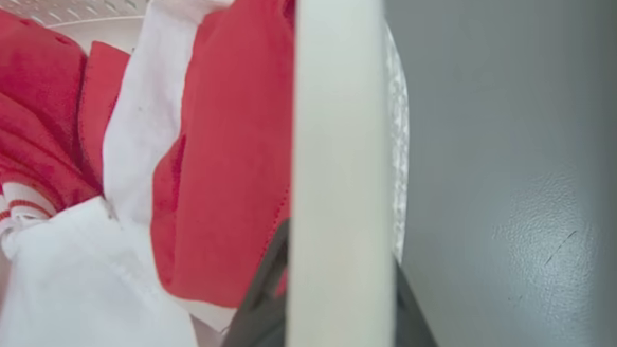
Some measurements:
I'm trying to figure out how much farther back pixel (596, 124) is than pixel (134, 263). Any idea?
0.086 metres
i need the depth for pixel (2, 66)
0.202 metres
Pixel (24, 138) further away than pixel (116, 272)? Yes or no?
Yes
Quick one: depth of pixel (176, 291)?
0.155 metres
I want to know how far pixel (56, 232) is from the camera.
0.171 metres
